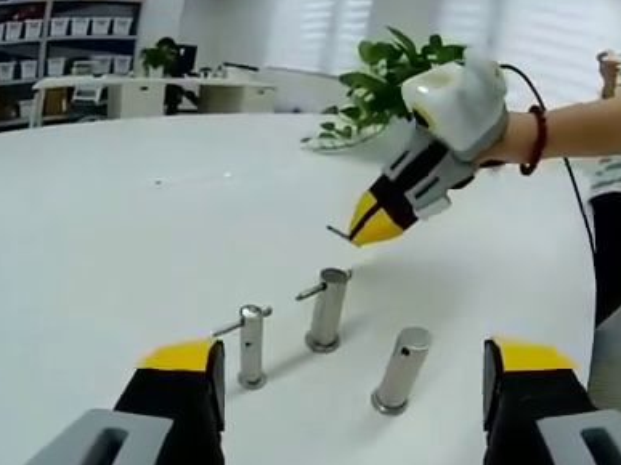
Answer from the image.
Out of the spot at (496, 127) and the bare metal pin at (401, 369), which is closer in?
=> The bare metal pin at (401, 369) is nearer.
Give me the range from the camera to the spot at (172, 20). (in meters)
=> The spot at (172, 20) sits about 4.255m away.
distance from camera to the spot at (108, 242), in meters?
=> Approximately 0.330m.
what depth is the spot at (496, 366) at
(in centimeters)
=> That's 8.1cm.
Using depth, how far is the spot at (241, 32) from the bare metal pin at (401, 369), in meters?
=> Looks like 5.210m.
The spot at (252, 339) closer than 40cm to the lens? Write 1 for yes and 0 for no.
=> 1
